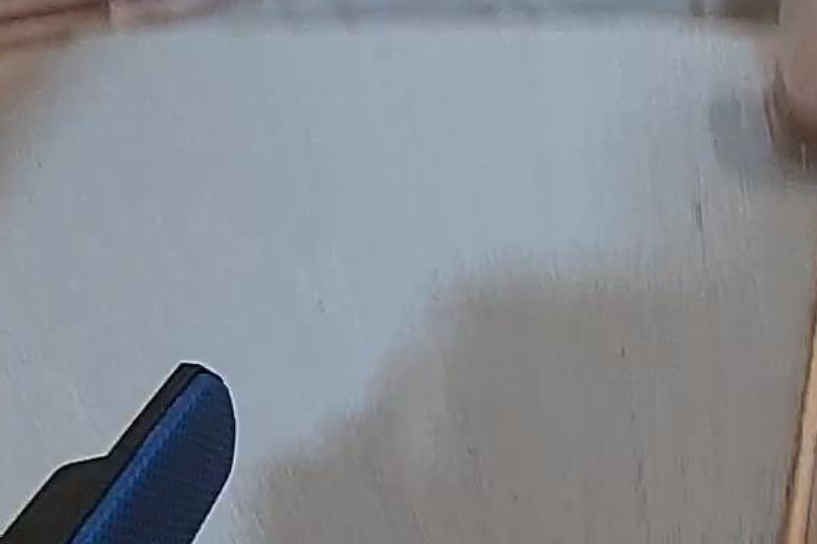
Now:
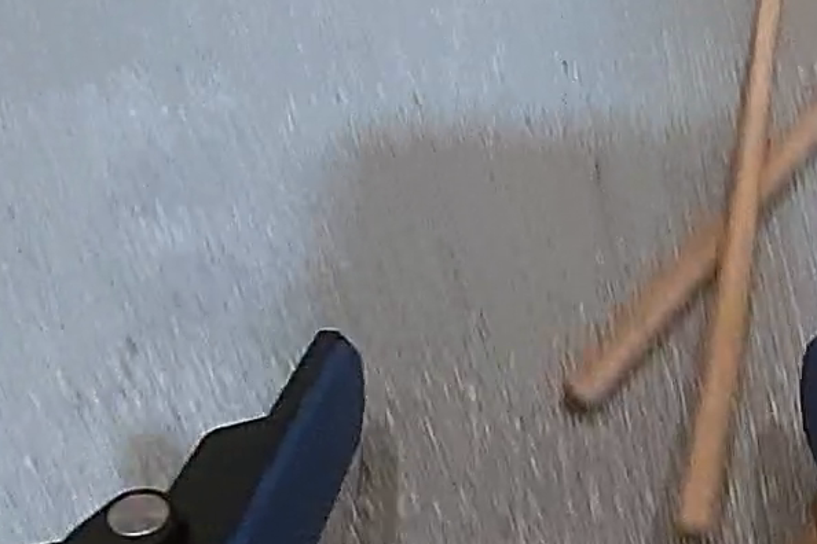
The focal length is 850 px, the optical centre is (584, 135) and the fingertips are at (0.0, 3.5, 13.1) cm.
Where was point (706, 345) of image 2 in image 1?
out of view
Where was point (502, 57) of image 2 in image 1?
[585, 447]
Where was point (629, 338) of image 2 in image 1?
out of view
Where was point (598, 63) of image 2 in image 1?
[667, 458]
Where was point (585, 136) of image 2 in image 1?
[656, 531]
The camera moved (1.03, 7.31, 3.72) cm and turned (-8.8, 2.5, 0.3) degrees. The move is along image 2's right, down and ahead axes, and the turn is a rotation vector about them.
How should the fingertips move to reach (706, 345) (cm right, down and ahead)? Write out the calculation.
Match in image 1: out of view, so can't triangulate
Depth ≈ 14.7 cm
Right of the camera = (x − centre x) × depth / focal length = (706 − 584) × 14.7 / 850 = 2.1 cm
Down from the camera = (y − centre y) × depth / focal length = (345 − 135) × 14.7 / 850 = 3.6 cm
From the fingertips = (right, down, depth) − fingertips = (2.1, 3.6, 14.7) − (0.0, 3.5, 13.1) = (2.1, 0.1, 1.6) cm
Is that point where the fingertips would close? maybe
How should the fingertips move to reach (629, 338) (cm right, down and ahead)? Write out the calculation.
Match in image 1: out of view, so can't triangulate
Depth ≈ 14.6 cm
Right of the camera = (x − centre x) × depth / focal length = (629 − 584) × 14.6 / 850 = 0.8 cm
Down from the camera = (y − centre y) × depth / focal length = (338 − 135) × 14.6 / 850 = 3.5 cm
From the fingertips = (right, down, depth) − fingertips = (0.8, 3.5, 14.6) − (0.0, 3.5, 13.1) = (0.8, 0.0, 1.5) cm
Is that point where the fingertips would close? maybe
